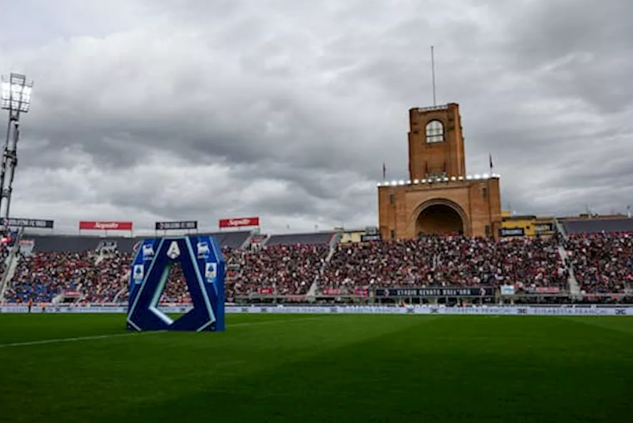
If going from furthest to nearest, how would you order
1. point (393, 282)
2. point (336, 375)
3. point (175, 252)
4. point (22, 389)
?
point (393, 282), point (175, 252), point (336, 375), point (22, 389)

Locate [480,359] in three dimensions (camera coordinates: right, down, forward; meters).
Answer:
(4.50, 4.04, 14.45)

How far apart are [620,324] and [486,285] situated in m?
23.3

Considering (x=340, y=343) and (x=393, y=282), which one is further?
(x=393, y=282)

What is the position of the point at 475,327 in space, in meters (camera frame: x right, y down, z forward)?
(8.26, 6.03, 27.28)

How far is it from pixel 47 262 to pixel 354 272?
142 ft

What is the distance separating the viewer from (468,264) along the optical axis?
56974mm

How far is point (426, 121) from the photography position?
72.9 meters

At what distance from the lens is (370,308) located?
49.3 metres

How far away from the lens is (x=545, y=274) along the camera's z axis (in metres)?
53.0

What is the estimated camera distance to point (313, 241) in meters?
77.0

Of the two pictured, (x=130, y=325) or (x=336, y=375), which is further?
(x=130, y=325)

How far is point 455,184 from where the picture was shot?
66883 mm

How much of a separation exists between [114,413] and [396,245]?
189ft

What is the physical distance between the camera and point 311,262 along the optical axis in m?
65.2

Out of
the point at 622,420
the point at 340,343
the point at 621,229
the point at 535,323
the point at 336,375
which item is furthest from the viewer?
the point at 621,229

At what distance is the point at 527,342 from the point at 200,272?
14693 millimetres

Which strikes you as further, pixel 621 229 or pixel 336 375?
pixel 621 229

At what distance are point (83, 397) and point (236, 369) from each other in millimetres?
4165

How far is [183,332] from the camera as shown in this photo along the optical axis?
24454 millimetres

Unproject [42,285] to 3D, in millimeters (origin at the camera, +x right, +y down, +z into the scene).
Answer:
(-34786, 9395, 65625)

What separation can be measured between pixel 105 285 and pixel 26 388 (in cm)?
6021

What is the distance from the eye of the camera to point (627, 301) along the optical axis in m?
47.9
